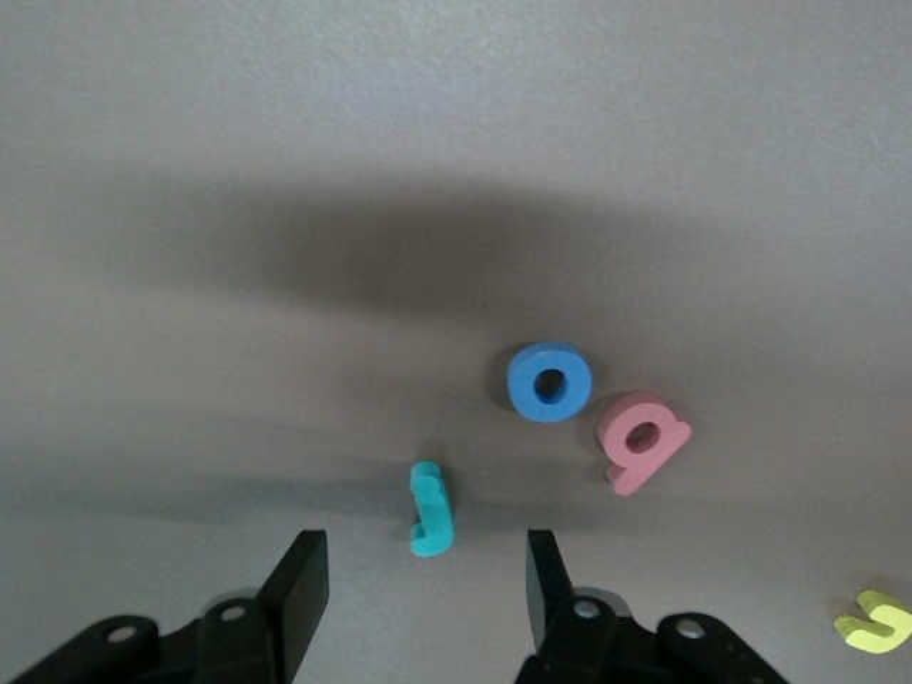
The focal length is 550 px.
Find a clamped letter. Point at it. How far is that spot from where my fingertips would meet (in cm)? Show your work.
Where the fingertips would meet: pixel (425, 557), depth: about 16.4 cm
Clamped letter: pixel (641, 433), depth: about 18.0 cm
Ahead = object depth - fingertip depth = 18.0 - 16.4 = 1.6 cm
Right of the fingertips: about 7.0 cm
Down from the fingertips: about -3.4 cm
Straight-line distance = sqrt(ahead^2 + right^2 + down^2) = sqrt(1.6^2 + 7.0^2 + (-3.4)^2) = 7.9 cm
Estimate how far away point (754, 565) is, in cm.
20.6
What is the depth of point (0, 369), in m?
0.159
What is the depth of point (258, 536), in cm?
18.6
